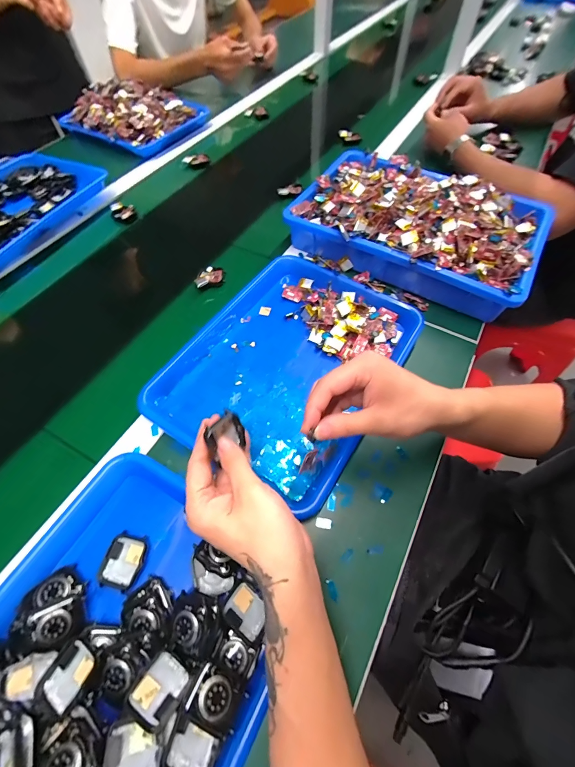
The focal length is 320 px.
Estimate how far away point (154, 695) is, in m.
0.246
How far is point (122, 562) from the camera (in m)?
0.304
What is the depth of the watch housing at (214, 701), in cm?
24.5
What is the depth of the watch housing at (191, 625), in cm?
26.7
